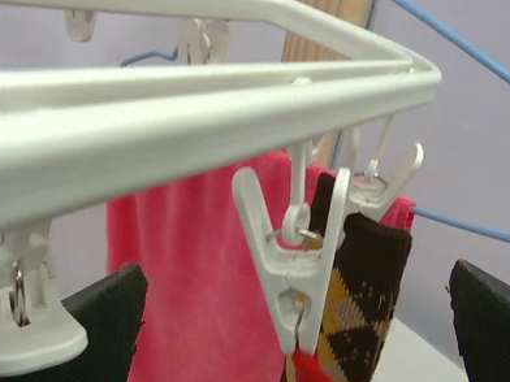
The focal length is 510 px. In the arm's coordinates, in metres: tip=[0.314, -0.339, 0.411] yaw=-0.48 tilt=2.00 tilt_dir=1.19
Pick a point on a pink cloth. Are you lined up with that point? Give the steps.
Pink cloth: pixel (206, 370)
Spot straight below the gripper: (292, 273)
Offset right in the image ≈ -0.030 m
Offset up in the image ≈ 0.190 m (measured in the arm's xy plane; from this camera angle, the point appears below the landing spot)
Image right, in the arm's axes = (cos(yaw), sin(yaw)) = (cos(-0.48), sin(-0.48)) = (0.887, -0.462)
Image up, in the arm's axes = (-sin(yaw), cos(yaw)) = (0.462, 0.887)
Move = offset right × image right + offset up × image up = -0.030 × (0.887, -0.462) + 0.190 × (0.462, 0.887) = (0.061, 0.182) m
Goal = tip + move = (0.314, -0.339) + (0.061, 0.182) = (0.375, -0.157) m
Length of the move = √(0.061² + 0.182²) = 0.192 m
Lined up (within 0.02 m)? 0.192 ≥ 0.02, so no
